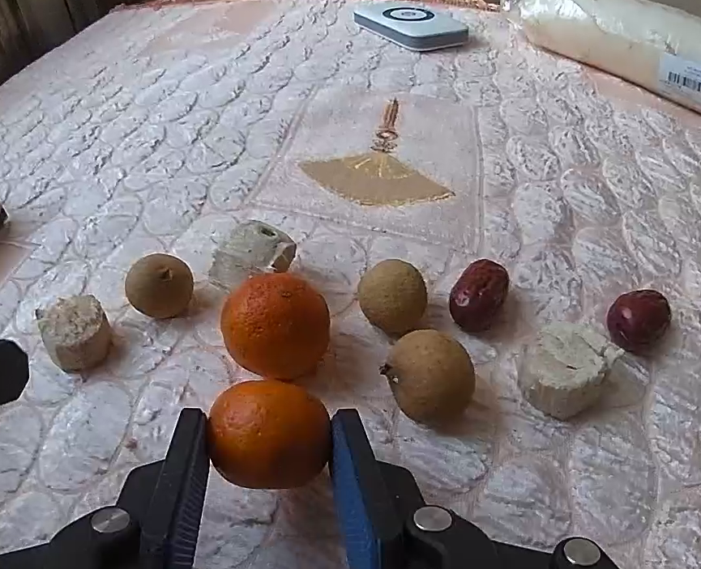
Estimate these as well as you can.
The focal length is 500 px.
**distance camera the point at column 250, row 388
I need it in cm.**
11.7 centimeters or so.

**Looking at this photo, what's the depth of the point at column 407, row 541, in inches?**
Looks like 3.0 inches.

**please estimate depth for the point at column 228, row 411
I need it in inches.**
The point at column 228, row 411 sits about 4.4 inches away.

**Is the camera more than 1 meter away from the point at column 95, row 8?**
no

